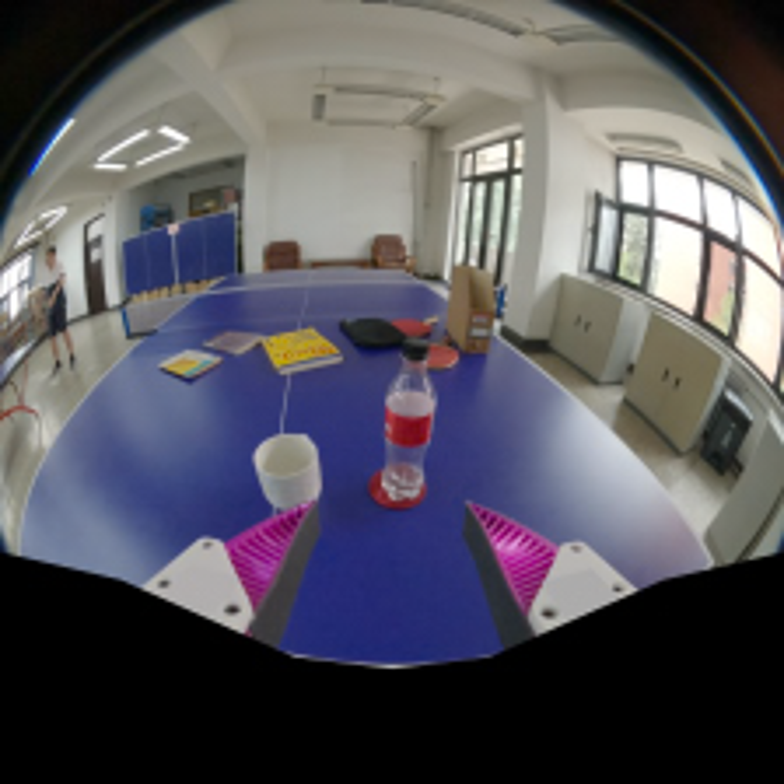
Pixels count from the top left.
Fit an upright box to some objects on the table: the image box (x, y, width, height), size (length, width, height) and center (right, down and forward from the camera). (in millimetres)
1. white cup: [252, 434, 70, 77], [95, 94, 89], [-149, 124, 413] mm

